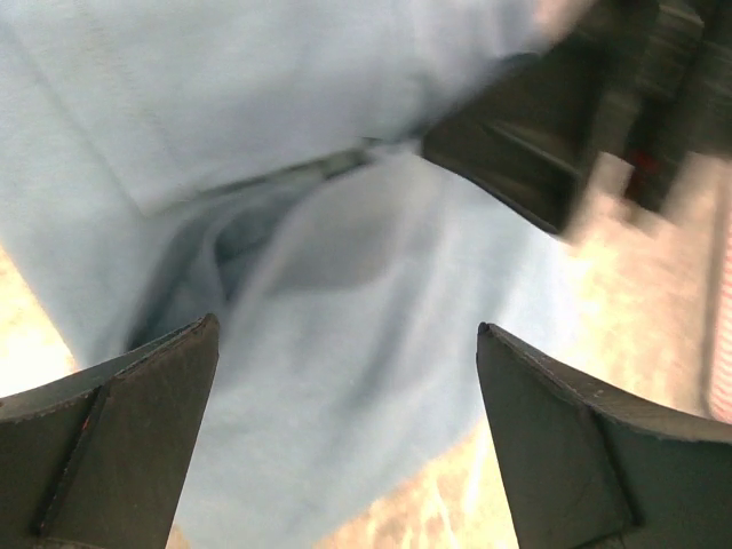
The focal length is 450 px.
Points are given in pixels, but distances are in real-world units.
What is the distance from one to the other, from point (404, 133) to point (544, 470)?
0.18 meters

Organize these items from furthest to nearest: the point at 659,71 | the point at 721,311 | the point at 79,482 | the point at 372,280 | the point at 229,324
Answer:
the point at 721,311, the point at 372,280, the point at 229,324, the point at 659,71, the point at 79,482

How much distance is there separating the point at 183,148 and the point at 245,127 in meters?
0.03

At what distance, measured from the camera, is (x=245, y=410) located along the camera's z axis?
0.731ft

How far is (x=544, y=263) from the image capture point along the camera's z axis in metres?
0.30

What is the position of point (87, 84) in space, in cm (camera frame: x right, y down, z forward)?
(-10.3, -7.2, 16.4)

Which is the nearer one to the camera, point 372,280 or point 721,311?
point 372,280

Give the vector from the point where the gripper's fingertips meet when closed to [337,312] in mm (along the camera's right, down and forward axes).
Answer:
(-8, 1, 86)

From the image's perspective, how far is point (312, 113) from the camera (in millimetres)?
206

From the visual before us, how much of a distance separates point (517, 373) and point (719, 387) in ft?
1.50

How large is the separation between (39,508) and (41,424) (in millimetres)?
13

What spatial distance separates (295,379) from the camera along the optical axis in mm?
232

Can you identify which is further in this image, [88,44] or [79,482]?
[88,44]

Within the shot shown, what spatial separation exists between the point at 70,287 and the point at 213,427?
0.298ft

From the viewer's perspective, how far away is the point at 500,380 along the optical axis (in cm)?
12.5

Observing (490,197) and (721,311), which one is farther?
(721,311)

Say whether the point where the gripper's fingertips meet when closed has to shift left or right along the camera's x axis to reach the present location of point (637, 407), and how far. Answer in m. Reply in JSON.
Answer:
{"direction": "right", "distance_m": 0.055}

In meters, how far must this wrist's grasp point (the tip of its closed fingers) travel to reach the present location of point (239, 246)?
0.08

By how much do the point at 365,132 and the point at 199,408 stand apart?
149 mm

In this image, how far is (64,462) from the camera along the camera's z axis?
0.07 m

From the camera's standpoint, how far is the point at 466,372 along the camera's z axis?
0.946 ft

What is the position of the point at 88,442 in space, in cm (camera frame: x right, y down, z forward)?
(-5.0, 3.0, 8.0)

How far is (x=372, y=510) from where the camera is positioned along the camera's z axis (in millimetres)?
278

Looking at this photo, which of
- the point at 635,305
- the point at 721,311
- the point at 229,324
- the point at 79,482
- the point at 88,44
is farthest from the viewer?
the point at 721,311

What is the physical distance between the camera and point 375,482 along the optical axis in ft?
0.90

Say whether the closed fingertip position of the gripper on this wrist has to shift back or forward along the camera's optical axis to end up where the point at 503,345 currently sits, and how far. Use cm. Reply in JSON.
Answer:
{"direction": "back", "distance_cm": 2.7}

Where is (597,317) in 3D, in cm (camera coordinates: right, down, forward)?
(18.0, 3.1, 34.4)
